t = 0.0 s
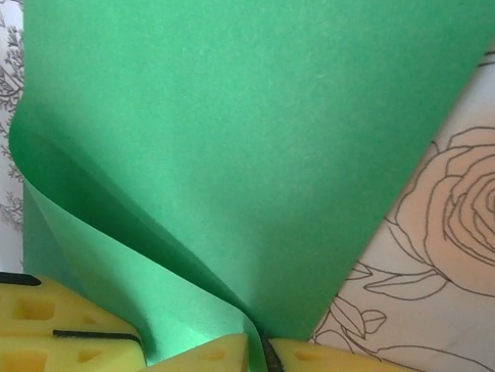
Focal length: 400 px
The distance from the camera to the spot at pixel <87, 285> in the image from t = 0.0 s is 11.6 cm.
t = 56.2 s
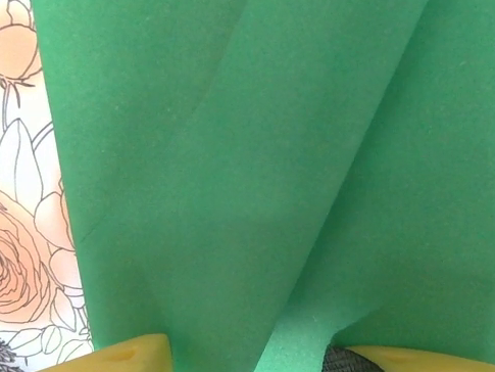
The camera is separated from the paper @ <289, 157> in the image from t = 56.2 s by 6.9 cm.
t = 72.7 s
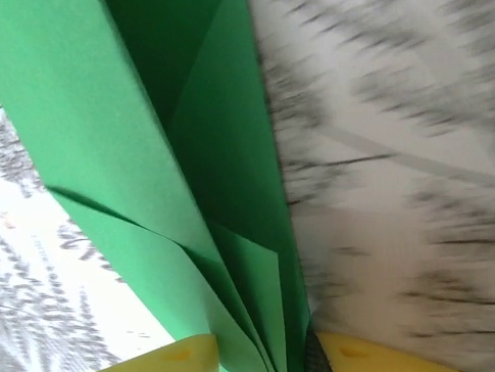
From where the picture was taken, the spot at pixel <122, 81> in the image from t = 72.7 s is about 7.5 cm away.
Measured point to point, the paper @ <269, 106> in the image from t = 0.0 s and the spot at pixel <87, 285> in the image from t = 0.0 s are 8.1 cm apart.
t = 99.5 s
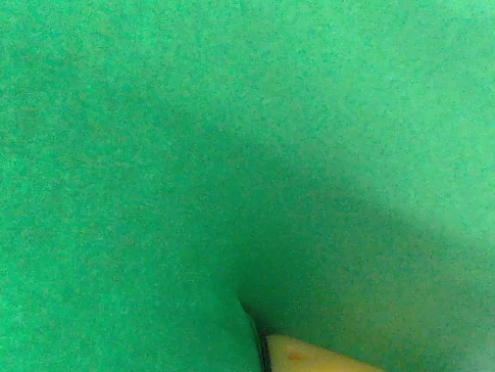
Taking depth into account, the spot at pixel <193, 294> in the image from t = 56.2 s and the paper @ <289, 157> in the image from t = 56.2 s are 3.6 cm apart.
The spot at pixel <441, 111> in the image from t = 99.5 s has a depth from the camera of 4.2 cm.
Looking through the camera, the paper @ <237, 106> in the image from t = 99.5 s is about 5.1 cm away.
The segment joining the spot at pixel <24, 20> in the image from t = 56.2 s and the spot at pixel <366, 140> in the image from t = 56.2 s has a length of 6.2 cm.
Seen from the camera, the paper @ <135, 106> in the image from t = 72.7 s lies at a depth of 7.6 cm.
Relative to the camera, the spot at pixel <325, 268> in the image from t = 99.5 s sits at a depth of 6.4 cm.
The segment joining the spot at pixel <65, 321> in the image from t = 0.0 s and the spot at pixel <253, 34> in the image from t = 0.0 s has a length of 8.7 cm.
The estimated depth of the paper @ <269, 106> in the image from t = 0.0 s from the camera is 6.9 cm.
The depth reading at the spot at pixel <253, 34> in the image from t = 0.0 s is 6.6 cm.
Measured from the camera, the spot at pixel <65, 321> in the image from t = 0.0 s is 10.5 cm away.
